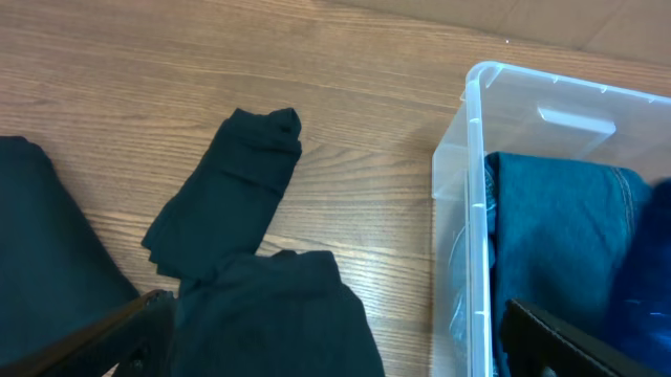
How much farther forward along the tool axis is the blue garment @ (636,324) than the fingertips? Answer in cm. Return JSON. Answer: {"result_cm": 11.9}
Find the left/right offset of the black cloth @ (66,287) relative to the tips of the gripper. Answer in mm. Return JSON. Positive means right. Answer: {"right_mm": -225}
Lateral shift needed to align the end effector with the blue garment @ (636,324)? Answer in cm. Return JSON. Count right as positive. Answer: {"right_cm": 23.4}
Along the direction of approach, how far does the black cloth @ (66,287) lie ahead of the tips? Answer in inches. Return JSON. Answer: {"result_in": 5.7}
